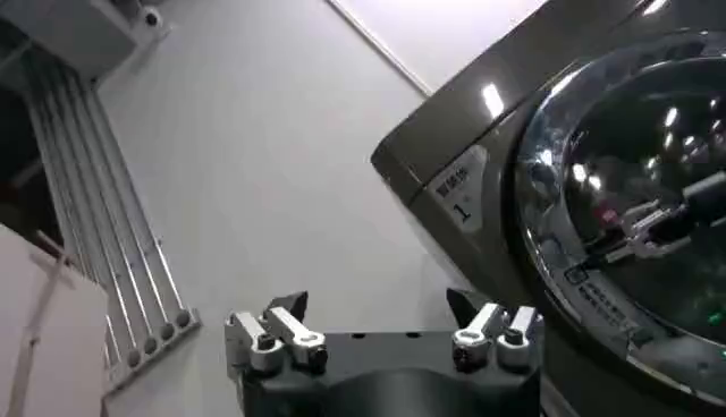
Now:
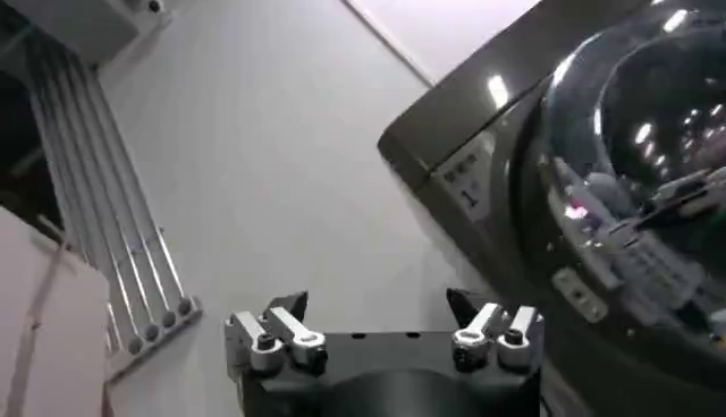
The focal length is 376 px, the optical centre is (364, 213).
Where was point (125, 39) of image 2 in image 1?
[124, 51]
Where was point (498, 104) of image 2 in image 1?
[492, 116]
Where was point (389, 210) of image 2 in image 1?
[386, 219]
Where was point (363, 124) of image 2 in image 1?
[360, 134]
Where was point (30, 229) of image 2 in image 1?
[28, 245]
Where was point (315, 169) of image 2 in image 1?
[313, 179]
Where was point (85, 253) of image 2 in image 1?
[84, 266]
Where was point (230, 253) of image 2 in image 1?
[229, 264]
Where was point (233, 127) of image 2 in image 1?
[230, 138]
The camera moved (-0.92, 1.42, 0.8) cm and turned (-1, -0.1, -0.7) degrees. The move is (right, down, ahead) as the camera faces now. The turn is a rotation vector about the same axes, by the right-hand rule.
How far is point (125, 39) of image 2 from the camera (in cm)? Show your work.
Same point in image 1: (124, 51)
Lens distortion: small
With the camera's turn undone = (124, 51) rotated by (1, 0.1, 0.7) degrees = (125, 40)
Shift in y = 40 - 39 = 1 px, too small to triangulate
Depth by eye ≈ 230.6 cm
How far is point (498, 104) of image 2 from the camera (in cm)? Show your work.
Same point in image 1: (492, 116)
Lens distortion: small
With the camera's turn undone = (492, 116) rotated by (1, 0.1, 0.7) degrees = (495, 110)
Shift in y = 110 - 104 = 6 px, too small to triangulate
Depth by eye ≈ 67.2 cm
